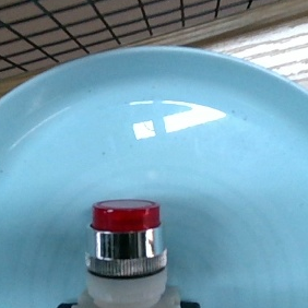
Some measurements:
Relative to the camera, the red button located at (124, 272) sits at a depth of 139 mm.
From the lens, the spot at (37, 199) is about 157 mm away.
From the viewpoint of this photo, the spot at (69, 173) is 156 mm away.
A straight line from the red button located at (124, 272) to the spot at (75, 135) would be 53 mm long.
